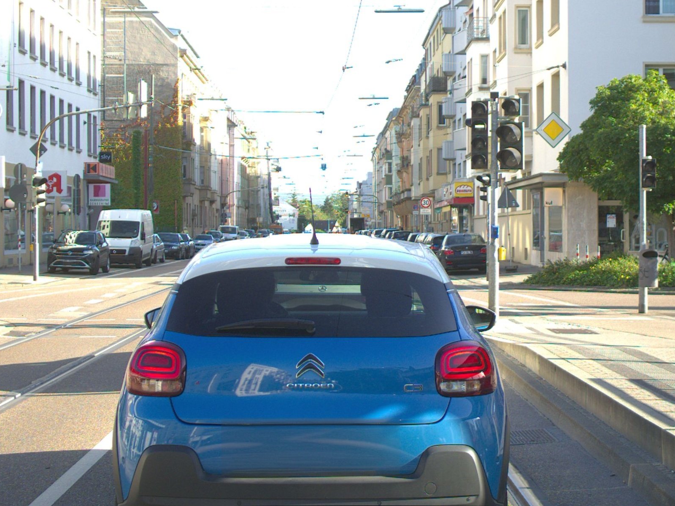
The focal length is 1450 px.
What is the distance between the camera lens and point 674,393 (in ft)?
35.3

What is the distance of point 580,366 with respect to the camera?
41.5 ft

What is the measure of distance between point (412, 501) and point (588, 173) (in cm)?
3664

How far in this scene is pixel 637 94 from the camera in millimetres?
40548

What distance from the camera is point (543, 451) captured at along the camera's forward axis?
998 cm

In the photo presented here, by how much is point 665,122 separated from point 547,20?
18.5 m

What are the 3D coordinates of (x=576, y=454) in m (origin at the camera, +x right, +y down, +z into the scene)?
(1.62, 1.36, 9.80)

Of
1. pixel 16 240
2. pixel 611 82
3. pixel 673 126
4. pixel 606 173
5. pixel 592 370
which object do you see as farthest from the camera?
pixel 16 240

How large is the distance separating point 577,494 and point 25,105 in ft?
162

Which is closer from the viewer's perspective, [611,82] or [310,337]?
[310,337]

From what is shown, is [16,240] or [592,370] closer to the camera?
[592,370]

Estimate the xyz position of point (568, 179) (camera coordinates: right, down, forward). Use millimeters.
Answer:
(7518, -2372, 47016)

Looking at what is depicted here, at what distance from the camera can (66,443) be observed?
10334 mm

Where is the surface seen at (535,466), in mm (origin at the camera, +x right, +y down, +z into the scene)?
(1299, 1386, 9441)

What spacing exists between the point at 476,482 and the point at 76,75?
61.5 m

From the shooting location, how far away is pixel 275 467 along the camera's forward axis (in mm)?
5888

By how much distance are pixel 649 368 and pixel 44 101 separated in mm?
48282

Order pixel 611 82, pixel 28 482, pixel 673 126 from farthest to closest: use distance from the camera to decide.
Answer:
pixel 611 82 → pixel 673 126 → pixel 28 482

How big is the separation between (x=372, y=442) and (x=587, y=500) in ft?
9.08

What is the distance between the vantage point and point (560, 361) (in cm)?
1307

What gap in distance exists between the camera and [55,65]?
60.7 metres

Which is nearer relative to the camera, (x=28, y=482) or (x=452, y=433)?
(x=452, y=433)

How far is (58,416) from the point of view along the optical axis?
463 inches
